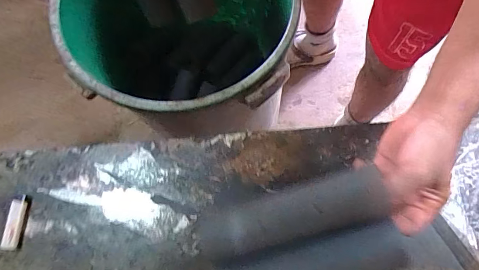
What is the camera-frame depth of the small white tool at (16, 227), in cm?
51.4
